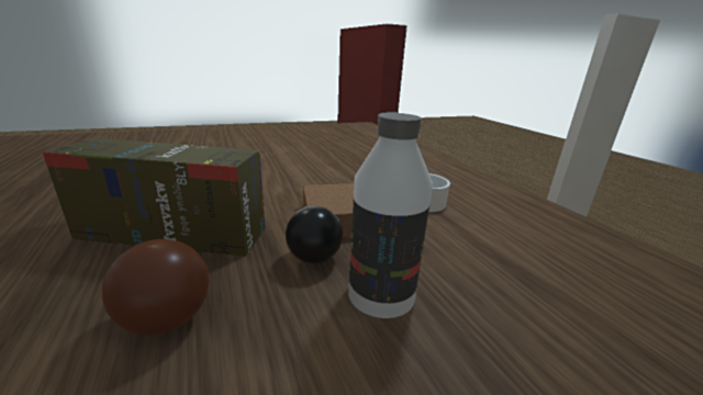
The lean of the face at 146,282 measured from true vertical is 40°.
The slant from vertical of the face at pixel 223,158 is 90°.
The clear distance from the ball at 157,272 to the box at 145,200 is 5.8 centimeters.
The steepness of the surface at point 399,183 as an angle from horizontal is 62°.
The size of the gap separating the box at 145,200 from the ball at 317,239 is 4.1 centimeters.
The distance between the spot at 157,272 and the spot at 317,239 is 12.8 centimeters.
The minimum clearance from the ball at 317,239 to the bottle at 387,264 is 2.5 centimeters.
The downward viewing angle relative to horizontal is 24°.
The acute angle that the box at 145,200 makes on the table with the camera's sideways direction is 6°.
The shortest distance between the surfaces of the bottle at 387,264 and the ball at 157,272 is 11.0 centimeters.
